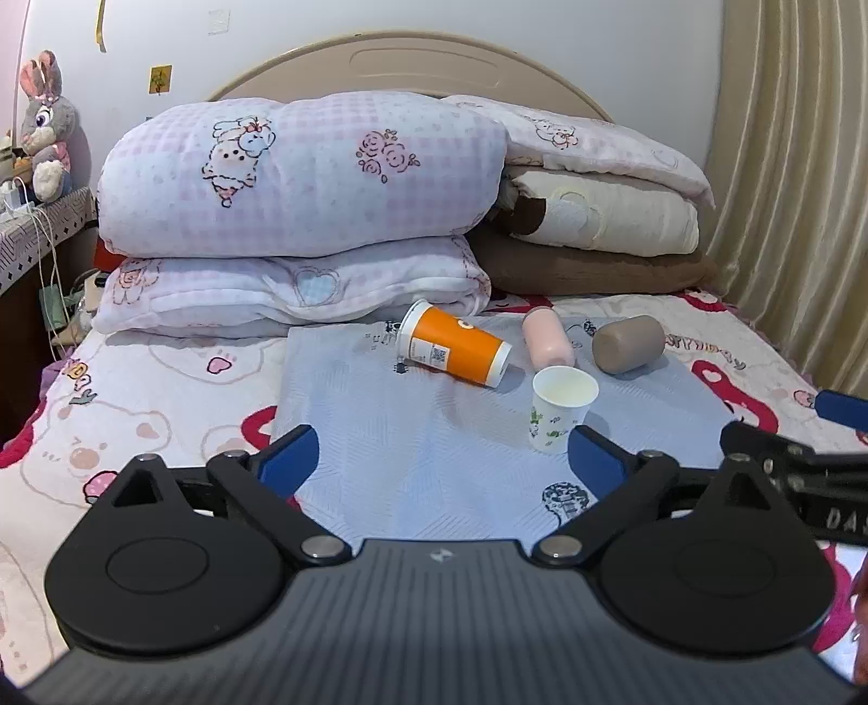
1. Is the gripper opening of 3 centimetres wide enough to fit around the large orange cup? Yes or no?
no
2. With the grey-blue cloth located at <426, 454> as the fixed target, is the large orange cup moved down or up in the image?
down
